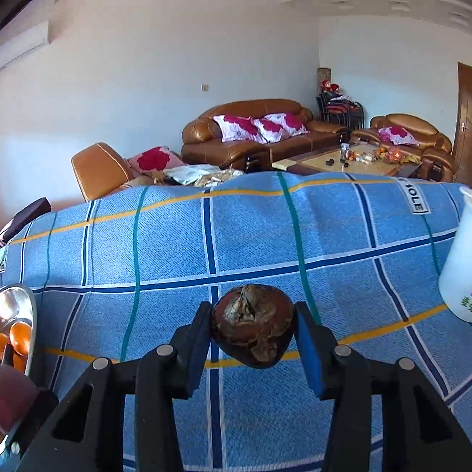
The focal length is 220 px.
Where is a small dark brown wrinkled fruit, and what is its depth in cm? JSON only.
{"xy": [253, 325], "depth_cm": 9.7}
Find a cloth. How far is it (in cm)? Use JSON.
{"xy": [249, 236], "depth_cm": 19.8}
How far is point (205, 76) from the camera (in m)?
2.035
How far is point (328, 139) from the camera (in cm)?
251.0
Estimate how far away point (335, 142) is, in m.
2.652
